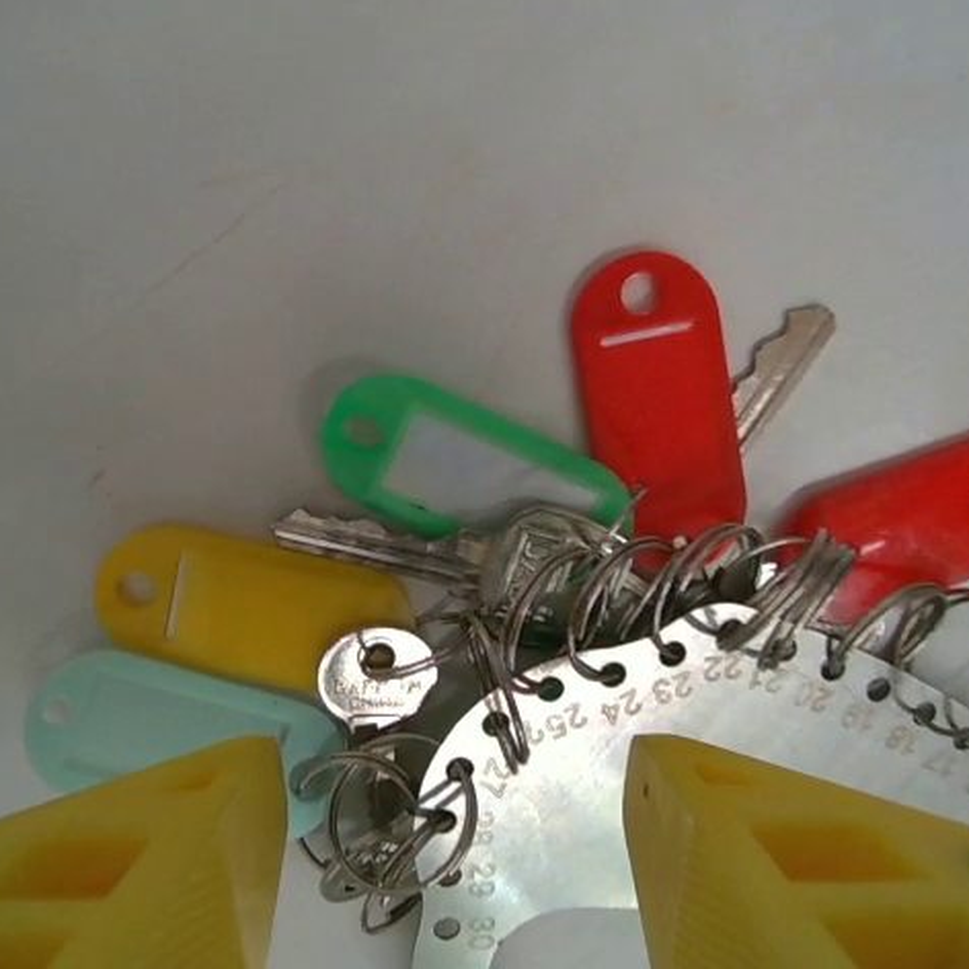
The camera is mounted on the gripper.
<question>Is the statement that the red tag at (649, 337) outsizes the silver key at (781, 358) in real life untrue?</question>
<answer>no</answer>
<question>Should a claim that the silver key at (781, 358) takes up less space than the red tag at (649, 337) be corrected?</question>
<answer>no</answer>
